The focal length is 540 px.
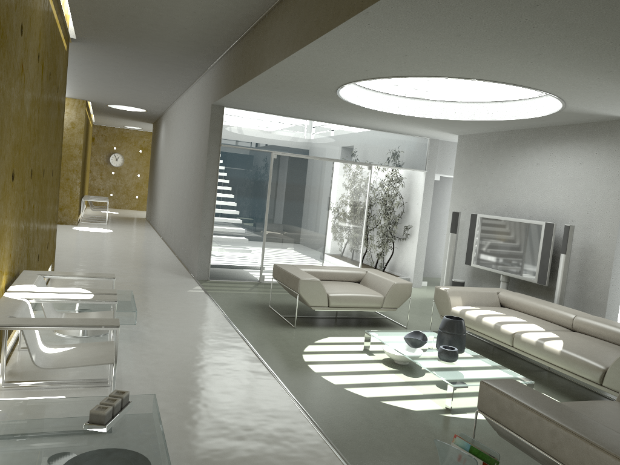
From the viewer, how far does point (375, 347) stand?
560cm

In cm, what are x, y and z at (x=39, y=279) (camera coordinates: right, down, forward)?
(-209, 36, 415)

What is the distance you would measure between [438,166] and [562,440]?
7.57 m

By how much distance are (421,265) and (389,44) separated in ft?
20.6

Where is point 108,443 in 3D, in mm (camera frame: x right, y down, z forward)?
(-934, 976, 2483)

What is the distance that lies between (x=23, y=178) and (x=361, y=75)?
10.2 feet

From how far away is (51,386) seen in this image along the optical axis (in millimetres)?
3751

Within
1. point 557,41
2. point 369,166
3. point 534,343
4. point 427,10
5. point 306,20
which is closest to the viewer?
point 427,10

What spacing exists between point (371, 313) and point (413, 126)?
118 inches

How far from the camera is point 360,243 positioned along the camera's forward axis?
9.25 metres

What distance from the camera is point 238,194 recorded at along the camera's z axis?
27.7ft

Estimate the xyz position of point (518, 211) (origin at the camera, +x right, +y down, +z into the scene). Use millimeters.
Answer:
(2873, -288, 7394)

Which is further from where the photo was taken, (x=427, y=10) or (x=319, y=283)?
(x=319, y=283)

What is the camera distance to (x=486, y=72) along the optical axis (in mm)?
4542

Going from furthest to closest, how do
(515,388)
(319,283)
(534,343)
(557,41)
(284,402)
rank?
(319,283) → (534,343) → (284,402) → (557,41) → (515,388)

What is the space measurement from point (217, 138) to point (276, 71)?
122 inches

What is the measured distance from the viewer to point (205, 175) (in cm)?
823

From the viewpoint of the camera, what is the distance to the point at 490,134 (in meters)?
8.05

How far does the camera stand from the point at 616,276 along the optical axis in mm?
6019

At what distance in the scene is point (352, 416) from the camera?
3.79 m

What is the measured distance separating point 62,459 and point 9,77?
238cm

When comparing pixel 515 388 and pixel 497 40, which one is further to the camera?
pixel 497 40

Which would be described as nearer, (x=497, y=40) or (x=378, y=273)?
(x=497, y=40)
